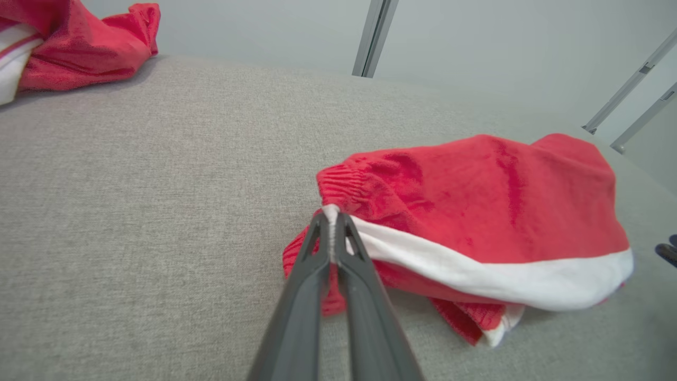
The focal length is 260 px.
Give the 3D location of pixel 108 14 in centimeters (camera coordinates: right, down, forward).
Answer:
(-43.5, -32.4, 47.1)

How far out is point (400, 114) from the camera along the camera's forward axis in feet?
1.020

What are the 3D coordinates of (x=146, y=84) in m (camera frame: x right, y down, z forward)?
(-0.182, -0.095, 0.244)

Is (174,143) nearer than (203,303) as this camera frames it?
No

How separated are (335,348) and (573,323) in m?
0.168

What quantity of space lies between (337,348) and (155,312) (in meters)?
0.088

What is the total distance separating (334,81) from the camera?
1.168 feet

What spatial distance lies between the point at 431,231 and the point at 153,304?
136 mm

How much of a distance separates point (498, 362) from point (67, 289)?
0.225m

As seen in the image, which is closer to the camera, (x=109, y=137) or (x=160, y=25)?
(x=109, y=137)

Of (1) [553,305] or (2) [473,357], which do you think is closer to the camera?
(1) [553,305]

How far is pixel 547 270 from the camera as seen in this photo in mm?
124

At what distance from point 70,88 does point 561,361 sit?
1.367 feet

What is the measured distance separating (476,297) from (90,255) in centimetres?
18.9

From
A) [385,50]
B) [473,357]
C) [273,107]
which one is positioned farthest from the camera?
[385,50]

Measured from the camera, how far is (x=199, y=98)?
0.801 ft

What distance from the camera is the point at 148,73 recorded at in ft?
0.855

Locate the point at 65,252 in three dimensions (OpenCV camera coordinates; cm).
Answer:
(-13.8, 3.5, 12.6)

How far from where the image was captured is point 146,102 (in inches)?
8.75

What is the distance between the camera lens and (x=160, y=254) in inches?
5.36

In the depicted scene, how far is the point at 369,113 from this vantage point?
0.291 m

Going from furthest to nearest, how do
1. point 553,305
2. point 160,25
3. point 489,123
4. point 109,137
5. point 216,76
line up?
point 160,25 > point 489,123 > point 216,76 > point 109,137 > point 553,305

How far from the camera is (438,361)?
0.446ft
